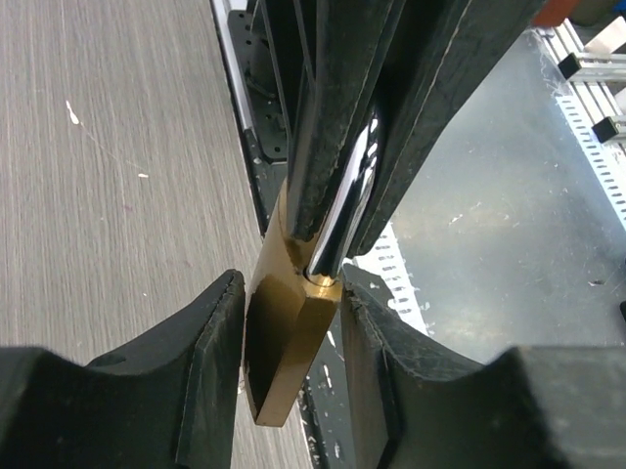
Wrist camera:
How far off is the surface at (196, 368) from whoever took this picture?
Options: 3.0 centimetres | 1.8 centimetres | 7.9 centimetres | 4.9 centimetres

7.9 centimetres

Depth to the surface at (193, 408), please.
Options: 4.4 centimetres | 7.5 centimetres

7.5 centimetres

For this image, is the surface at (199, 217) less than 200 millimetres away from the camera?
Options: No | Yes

No

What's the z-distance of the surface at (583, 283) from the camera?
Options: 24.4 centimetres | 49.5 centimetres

49.5 centimetres

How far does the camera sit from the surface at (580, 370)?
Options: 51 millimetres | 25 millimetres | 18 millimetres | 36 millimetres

36 millimetres

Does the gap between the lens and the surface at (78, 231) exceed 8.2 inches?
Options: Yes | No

Yes

